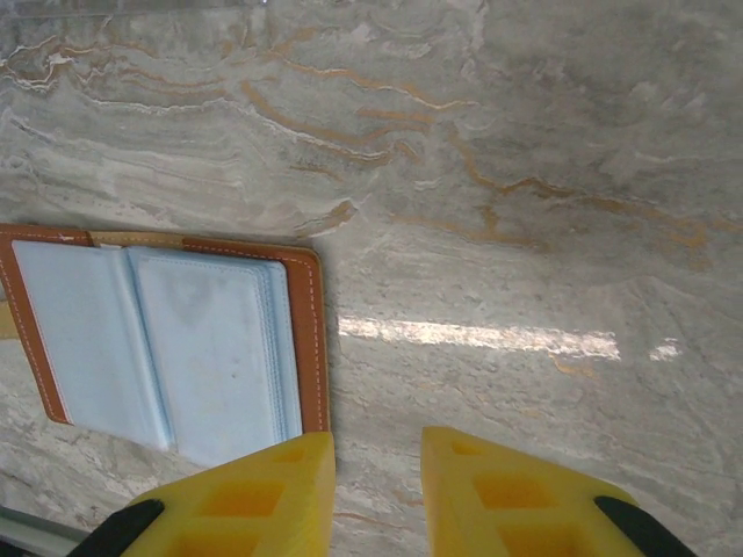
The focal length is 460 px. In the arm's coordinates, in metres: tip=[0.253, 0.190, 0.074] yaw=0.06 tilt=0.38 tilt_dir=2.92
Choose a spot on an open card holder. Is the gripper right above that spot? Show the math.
Open card holder: pixel (174, 348)
Where the gripper would land: (444, 327)
Offset right in the picture ≈ -0.105 m
Offset up in the picture ≈ -0.020 m
Picture right, in the arm's axes = (cos(yaw), sin(yaw)) = (cos(0.06), sin(0.06)) = (0.998, 0.060)
Picture up, in the arm's axes = (-sin(yaw), cos(yaw)) = (-0.060, 0.998)
Move = offset right × picture right + offset up × picture up = -0.105 × (0.998, 0.060) + (-0.020) × (-0.060, 0.998) = (-0.104, -0.026) m
New position = tip + move = (0.253, 0.190) + (-0.104, -0.026) = (0.149, 0.164) m
Distance to move = √((-0.104)² + (-0.026)²) = 0.107 m
Lined up (within 0.02 m)? 0.107 ≥ 0.02, so no
